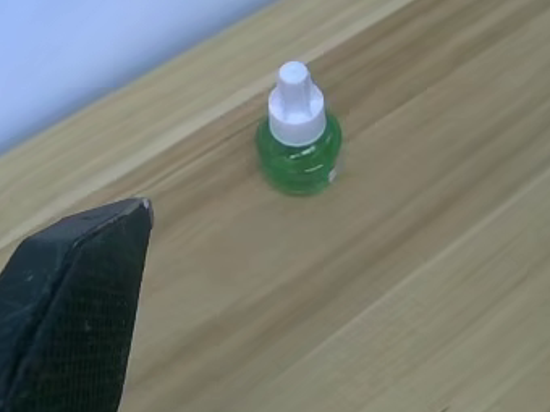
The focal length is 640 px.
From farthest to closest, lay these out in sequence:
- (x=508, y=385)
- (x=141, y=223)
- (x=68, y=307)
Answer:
(x=508, y=385)
(x=141, y=223)
(x=68, y=307)

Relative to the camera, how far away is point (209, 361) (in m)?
0.30

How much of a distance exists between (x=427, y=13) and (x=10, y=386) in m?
0.37

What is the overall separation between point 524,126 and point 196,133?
0.18 m

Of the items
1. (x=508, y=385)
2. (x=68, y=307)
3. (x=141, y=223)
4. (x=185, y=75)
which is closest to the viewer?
(x=68, y=307)

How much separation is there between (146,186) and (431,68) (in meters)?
0.17

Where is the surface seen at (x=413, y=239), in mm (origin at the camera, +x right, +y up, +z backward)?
(68, -17, -315)

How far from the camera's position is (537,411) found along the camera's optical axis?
27.6 cm

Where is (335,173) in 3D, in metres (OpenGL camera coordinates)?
(0.032, 0.017, -0.333)

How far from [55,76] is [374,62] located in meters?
0.18

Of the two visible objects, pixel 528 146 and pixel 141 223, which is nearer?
pixel 141 223

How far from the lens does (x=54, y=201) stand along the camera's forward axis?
35.5 cm

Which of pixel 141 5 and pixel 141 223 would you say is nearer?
pixel 141 223

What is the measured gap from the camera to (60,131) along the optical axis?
378mm

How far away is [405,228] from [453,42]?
0.13 m

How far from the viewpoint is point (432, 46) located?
372 millimetres

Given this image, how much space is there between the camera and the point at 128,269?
0.306ft

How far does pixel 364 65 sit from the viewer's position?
37.1cm

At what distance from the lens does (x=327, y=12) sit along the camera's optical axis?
39.7 centimetres

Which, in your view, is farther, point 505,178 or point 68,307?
point 505,178

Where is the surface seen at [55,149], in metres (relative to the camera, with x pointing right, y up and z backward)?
(-0.125, 0.033, -0.373)

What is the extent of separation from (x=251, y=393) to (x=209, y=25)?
0.23 meters

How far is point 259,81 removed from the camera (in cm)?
37.5
